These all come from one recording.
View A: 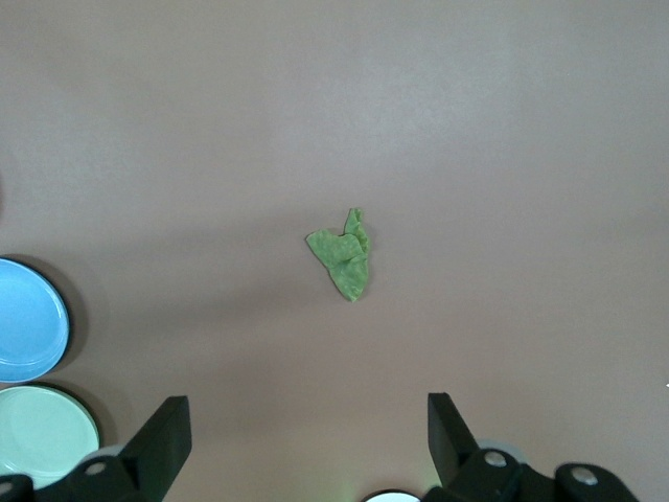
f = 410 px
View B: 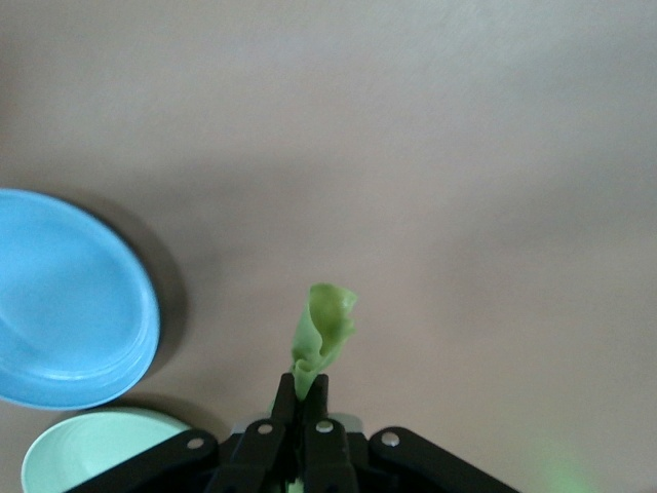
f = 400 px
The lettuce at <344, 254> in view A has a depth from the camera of 58.2 cm.
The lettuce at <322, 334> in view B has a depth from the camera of 14.3 cm.
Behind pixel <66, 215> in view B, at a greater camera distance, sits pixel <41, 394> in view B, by 5.4 cm.
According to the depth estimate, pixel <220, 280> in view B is 33.7 cm from the camera.
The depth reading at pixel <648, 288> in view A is 61.3 cm.
